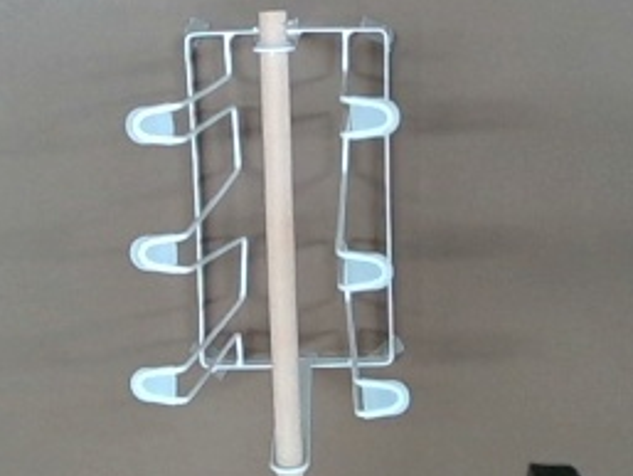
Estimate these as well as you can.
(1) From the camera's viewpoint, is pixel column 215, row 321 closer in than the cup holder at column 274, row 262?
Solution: No
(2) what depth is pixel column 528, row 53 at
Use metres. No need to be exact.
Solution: Around 0.62 metres
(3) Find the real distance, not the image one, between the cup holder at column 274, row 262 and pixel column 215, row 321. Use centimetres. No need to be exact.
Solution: Around 21 centimetres
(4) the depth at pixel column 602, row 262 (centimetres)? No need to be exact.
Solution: Around 66 centimetres
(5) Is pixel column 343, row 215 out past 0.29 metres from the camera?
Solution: Yes
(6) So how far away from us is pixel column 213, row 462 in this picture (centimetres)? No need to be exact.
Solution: Around 70 centimetres
